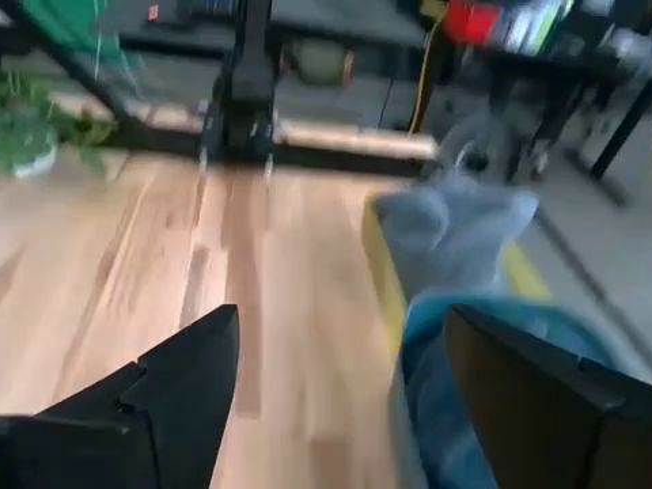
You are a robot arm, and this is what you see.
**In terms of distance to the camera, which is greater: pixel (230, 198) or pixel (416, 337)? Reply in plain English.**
Of pixel (230, 198) and pixel (416, 337), the one farther from the camera is pixel (230, 198).

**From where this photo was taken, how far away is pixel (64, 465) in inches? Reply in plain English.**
Pixel (64, 465) sits 1.6 inches from the camera.

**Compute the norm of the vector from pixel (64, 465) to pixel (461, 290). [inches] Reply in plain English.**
Going straight from pixel (64, 465) to pixel (461, 290) covers 19.8 inches.

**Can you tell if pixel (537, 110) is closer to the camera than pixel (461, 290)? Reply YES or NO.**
NO

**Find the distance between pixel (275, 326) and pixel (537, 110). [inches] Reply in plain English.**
The real-world distance between pixel (275, 326) and pixel (537, 110) is approximately 123.8 inches.

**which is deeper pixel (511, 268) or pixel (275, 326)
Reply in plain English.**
Comparing pixel (275, 326) and pixel (511, 268), the more distant object is pixel (511, 268).

